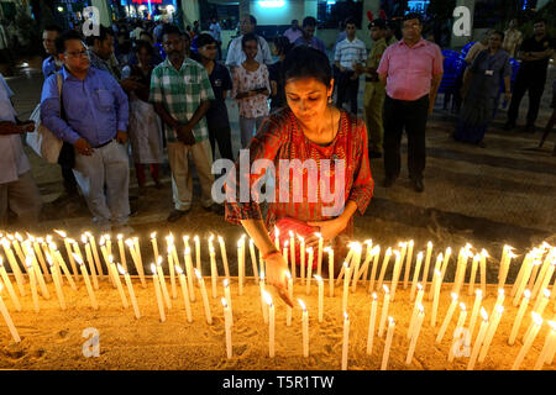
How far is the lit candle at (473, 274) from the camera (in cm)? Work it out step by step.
Edge pixels: (477, 253), (469, 294)
Physical span ≈ 20.9 cm
Span in the image = sqrt((477 - 469)^2 + (294 - 253)^2) = 42 px
Focal length ≈ 390 px
Distance from the camera = focal length * physical span / span in the image = 390 * 20.9 / 42 = 194.1 cm
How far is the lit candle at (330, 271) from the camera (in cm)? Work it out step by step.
Edge pixels: (328, 246), (333, 296)
Physical span ≈ 24.4 cm
Span in the image = sqrt((333 - 328)^2 + (296 - 246)^2) = 50 px
Distance from the camera = focal length * physical span / span in the image = 390 * 24.4 / 50 = 190.3 cm
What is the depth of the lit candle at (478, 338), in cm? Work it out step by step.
Edge pixels: (486, 310), (471, 369)
Physical span ≈ 22.3 cm
Span in the image = sqrt((486 - 471)^2 + (369 - 310)^2) = 61 px
Distance from the camera = focal length * physical span / span in the image = 390 * 22.3 / 61 = 142.6 cm
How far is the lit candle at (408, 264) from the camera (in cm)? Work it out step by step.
Edge pixels: (411, 239), (405, 288)
Physical span ≈ 25.6 cm
Span in the image = sqrt((411 - 405)^2 + (288 - 239)^2) = 49 px
Distance from the camera = focal length * physical span / span in the image = 390 * 25.6 / 49 = 203.8 cm
